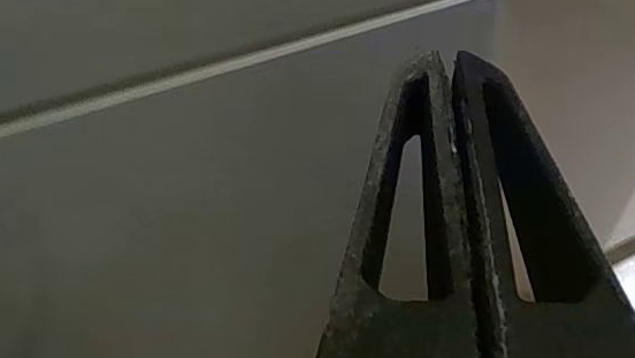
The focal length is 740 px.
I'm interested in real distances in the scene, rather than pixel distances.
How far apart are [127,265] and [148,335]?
0.108m

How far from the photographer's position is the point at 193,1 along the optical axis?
0.614m

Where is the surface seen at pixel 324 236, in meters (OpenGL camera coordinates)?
(0.010, -0.063, -0.857)

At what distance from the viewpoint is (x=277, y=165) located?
761mm

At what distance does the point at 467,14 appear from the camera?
0.758 meters

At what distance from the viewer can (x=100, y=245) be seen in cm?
72.2

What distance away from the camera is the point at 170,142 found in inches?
27.08

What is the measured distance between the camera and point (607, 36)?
0.988 m

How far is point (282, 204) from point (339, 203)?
0.237 ft

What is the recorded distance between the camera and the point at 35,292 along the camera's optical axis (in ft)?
2.372

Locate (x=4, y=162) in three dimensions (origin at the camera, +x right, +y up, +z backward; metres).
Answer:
(-0.252, 0.015, -0.629)

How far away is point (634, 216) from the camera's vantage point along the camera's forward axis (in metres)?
1.318

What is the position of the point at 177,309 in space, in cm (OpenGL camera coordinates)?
(-14.4, -13.4, -81.8)

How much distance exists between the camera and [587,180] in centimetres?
118.1

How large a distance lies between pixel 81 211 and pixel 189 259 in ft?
0.437
